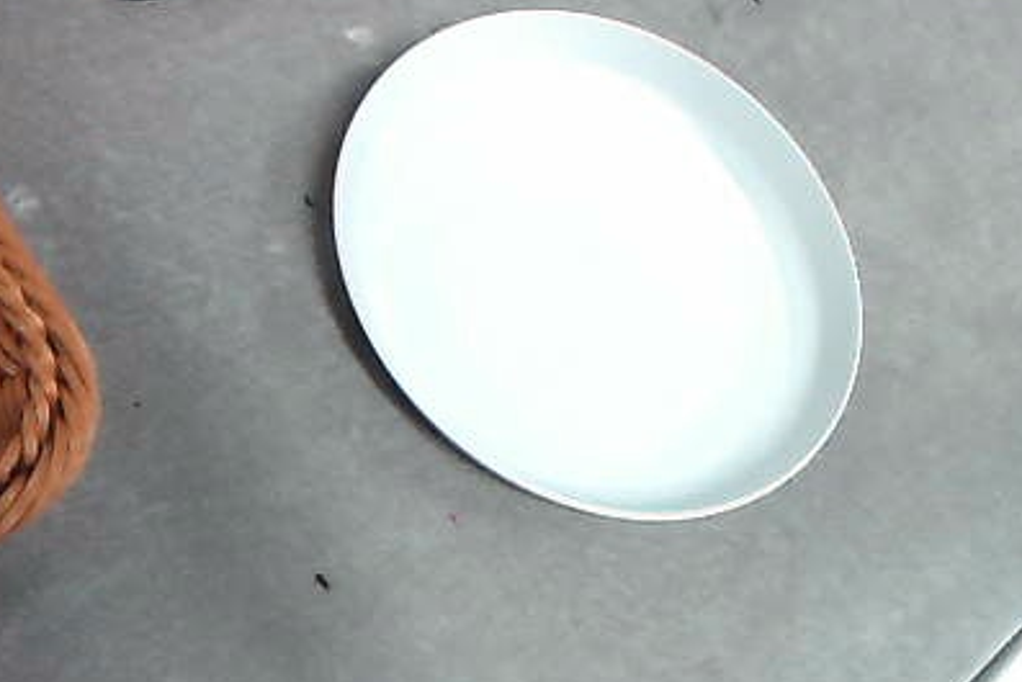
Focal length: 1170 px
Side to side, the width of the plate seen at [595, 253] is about 7.4 inches.
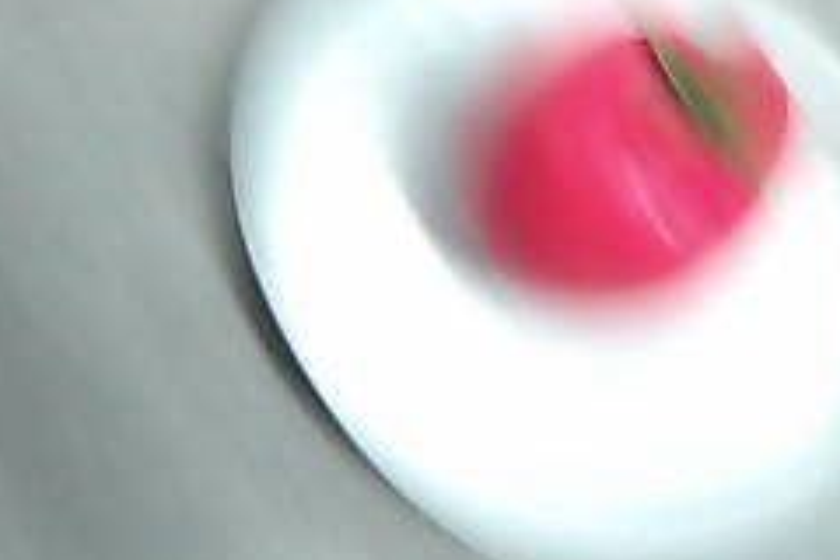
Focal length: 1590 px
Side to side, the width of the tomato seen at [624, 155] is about 2.8 inches.
